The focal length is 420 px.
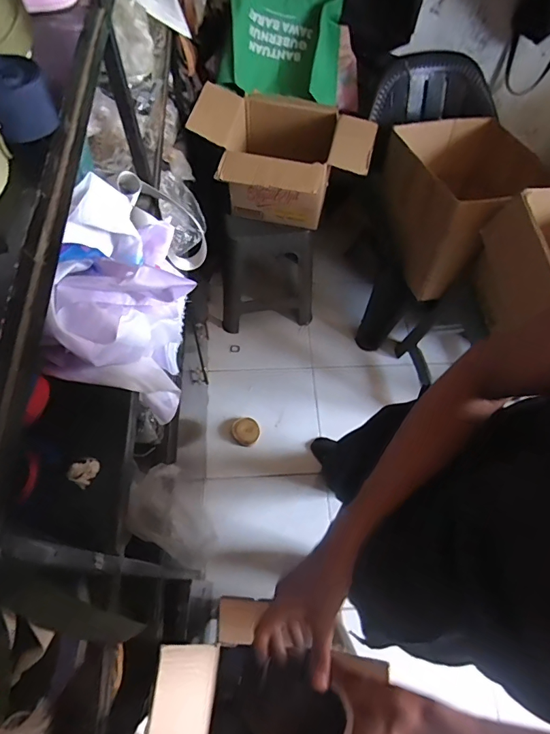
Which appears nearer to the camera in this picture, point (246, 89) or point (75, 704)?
point (75, 704)

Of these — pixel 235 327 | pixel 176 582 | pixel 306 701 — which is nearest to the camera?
pixel 306 701

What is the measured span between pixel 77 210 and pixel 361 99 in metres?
1.290

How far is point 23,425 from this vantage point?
0.476m

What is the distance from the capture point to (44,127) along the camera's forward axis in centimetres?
33.4

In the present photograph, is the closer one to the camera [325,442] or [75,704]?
[75,704]

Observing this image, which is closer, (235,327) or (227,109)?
(227,109)

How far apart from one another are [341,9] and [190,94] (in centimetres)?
55.5

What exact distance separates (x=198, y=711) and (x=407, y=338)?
4.286ft

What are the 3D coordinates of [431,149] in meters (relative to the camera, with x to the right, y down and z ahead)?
(0.478, -0.663, 1.288)

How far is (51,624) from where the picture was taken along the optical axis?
0.319 meters

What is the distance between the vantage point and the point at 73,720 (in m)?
0.375

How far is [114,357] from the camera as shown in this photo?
1.628 ft

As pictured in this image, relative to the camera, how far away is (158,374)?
1.884ft

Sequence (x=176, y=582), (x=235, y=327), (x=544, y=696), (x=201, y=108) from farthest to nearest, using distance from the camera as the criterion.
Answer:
(x=235, y=327)
(x=201, y=108)
(x=176, y=582)
(x=544, y=696)

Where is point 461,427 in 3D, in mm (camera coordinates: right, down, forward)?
(184, 59, 415)

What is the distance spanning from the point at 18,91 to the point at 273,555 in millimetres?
1244

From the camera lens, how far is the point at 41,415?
19.70 inches

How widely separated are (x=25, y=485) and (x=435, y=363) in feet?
4.671

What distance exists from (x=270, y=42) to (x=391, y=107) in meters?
0.426

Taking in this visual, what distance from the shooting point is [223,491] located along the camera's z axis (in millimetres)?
1349

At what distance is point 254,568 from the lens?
4.084 ft

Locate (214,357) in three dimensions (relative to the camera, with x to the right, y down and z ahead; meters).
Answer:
(-0.222, -0.034, 1.559)
